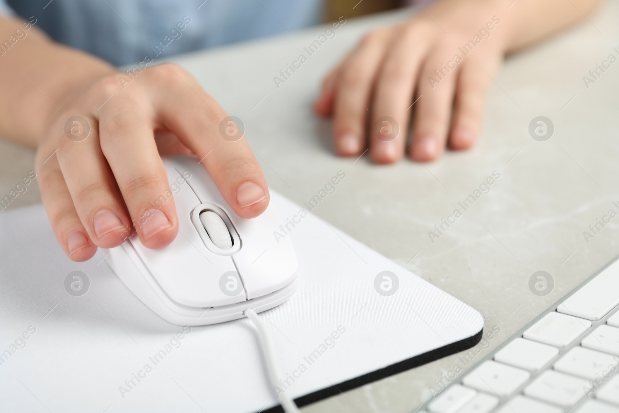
Distance, the keyboard key @ (x=527, y=354) to the mouse right button @ (x=264, y=254)? 90 mm
does the camera sit more than 100 mm from the mouse left button @ (x=188, y=259)
(yes/no) yes
Tell me if the white computer mouse @ (x=208, y=256) is beyond 340 mm from the camera. (yes/no) no
Give me the range from the camera to the mouse right button @ (x=264, y=254). 263 mm
Of the point at (x=477, y=304) and the point at (x=353, y=223), which lies nearer to the camera? the point at (x=477, y=304)
What distance separates the keyboard key @ (x=527, y=354) from the camera? 232 mm
Estimate the true distance between the mouse left button @ (x=188, y=259) and the white computer mouse @ (x=208, y=256). 6 mm
Which is the more distant of the point at (x=597, y=198) and the point at (x=347, y=333)? the point at (x=597, y=198)
